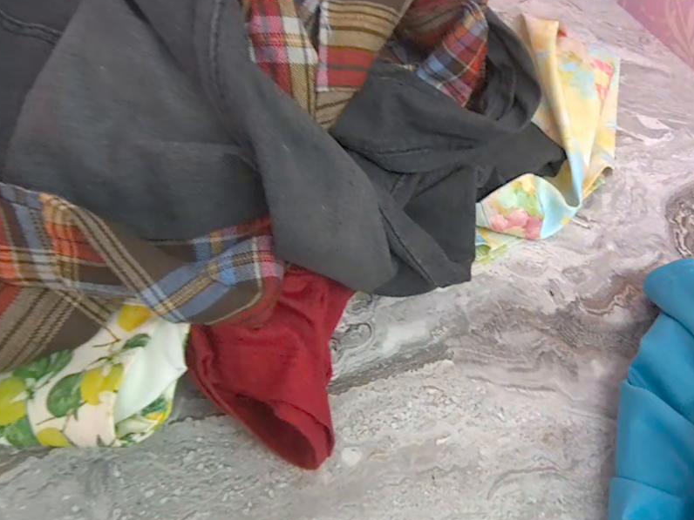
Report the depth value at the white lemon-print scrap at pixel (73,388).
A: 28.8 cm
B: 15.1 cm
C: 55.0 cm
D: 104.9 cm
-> A
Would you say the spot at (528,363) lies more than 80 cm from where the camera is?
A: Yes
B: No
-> B
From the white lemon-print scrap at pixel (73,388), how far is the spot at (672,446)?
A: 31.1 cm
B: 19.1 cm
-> A
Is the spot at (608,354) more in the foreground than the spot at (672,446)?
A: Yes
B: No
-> B
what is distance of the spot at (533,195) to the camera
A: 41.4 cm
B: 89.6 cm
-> A
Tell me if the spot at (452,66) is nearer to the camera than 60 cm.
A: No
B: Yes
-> B
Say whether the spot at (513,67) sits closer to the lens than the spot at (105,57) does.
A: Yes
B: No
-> B
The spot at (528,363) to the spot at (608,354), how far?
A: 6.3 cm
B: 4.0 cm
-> A
